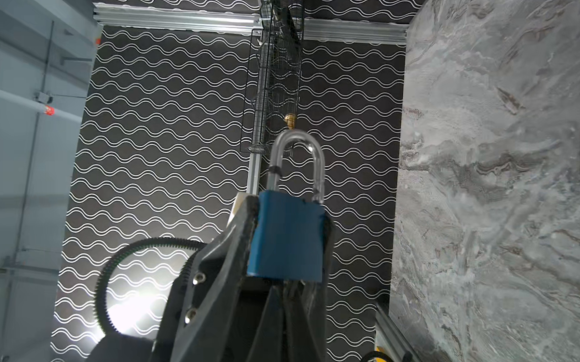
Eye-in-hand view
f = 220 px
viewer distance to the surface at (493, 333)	11.3 in.
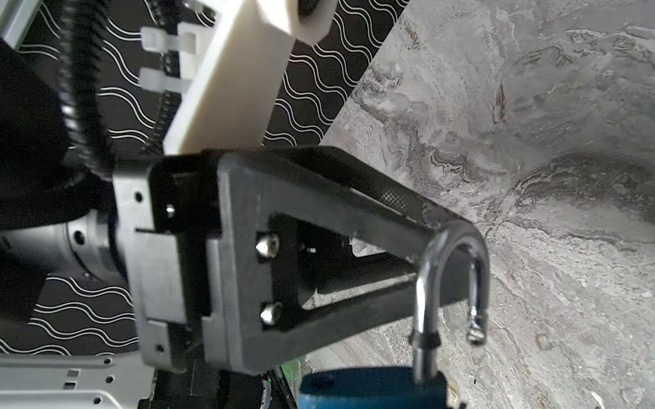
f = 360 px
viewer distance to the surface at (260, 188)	4.2 in.
